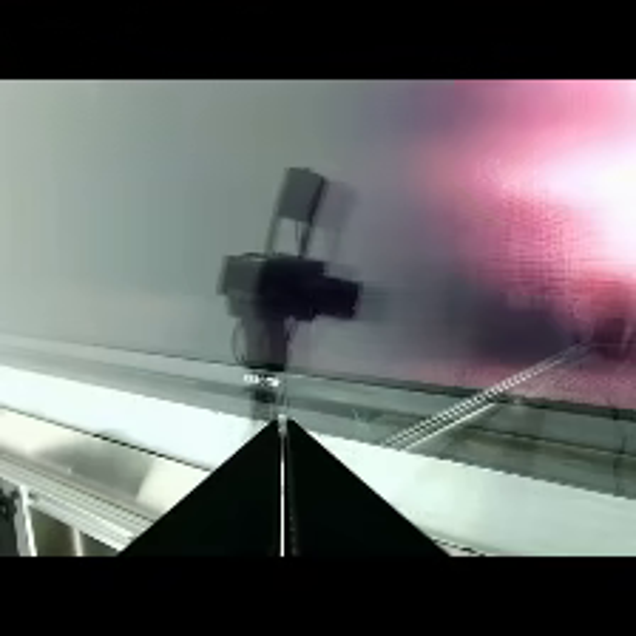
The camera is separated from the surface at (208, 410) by 41.6 cm.
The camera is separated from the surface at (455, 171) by 27.9 cm.
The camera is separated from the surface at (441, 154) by 28.2 cm.
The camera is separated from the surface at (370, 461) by 32.8 cm.
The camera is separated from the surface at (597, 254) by 24.8 cm.
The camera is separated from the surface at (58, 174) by 49.2 cm.
